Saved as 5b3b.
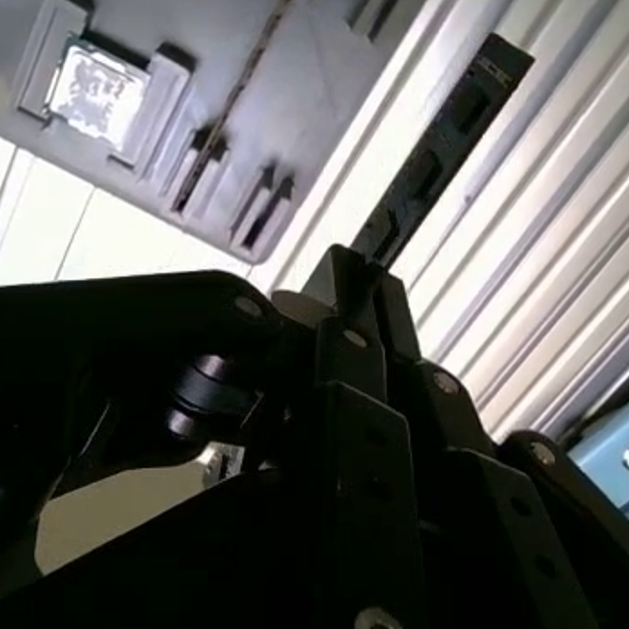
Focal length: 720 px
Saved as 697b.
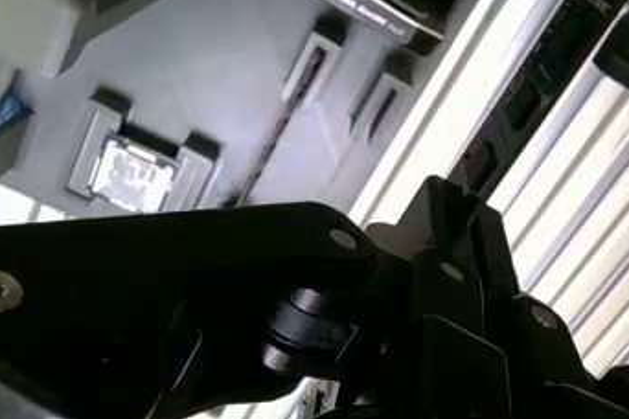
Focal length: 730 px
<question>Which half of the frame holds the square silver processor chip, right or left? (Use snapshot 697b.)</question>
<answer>Left.</answer>
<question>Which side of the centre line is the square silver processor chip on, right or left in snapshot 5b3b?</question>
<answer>Left.</answer>
